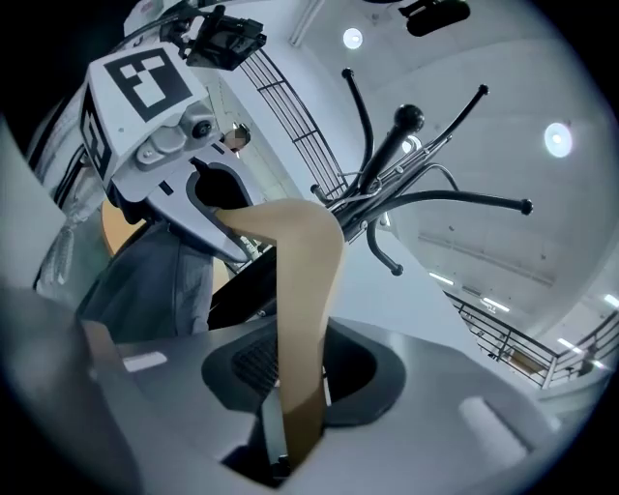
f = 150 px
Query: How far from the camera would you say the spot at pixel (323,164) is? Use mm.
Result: The spot at pixel (323,164) sits about 3418 millimetres away.
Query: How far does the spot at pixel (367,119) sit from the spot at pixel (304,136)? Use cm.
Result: Best guess: 371.3 centimetres.
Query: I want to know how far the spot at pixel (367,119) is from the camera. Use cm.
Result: Roughly 17.4 centimetres.
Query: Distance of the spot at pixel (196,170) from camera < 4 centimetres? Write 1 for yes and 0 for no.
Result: 0
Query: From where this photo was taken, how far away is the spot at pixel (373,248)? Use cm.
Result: Roughly 20.9 centimetres from the viewpoint.
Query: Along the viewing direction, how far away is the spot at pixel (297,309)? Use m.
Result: It's about 0.084 metres away.
